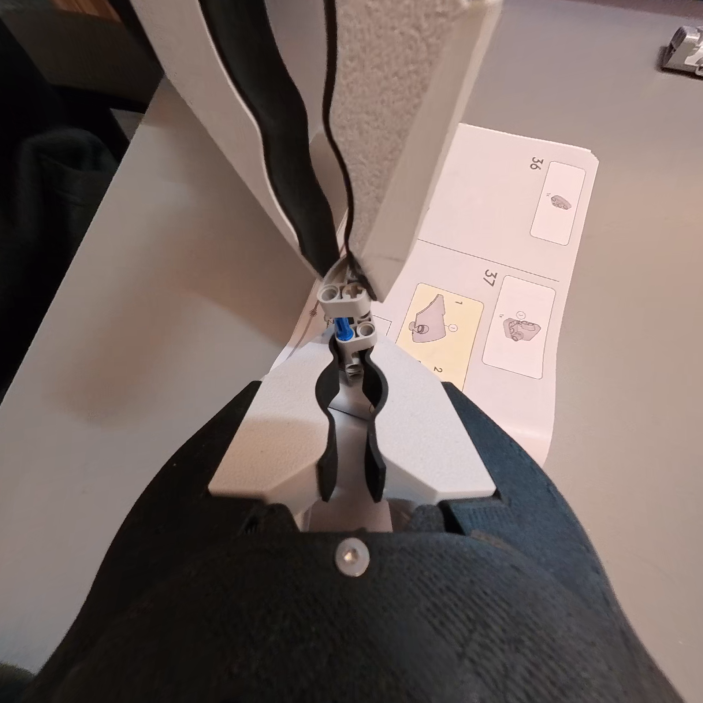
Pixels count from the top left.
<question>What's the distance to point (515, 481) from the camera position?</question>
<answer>2.6 in or so.</answer>
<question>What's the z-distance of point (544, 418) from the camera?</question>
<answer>Somewhere near 5.5 in.</answer>
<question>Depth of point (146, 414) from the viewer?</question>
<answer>About 5.9 in from the camera.</answer>
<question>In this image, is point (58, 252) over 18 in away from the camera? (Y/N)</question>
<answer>N</answer>
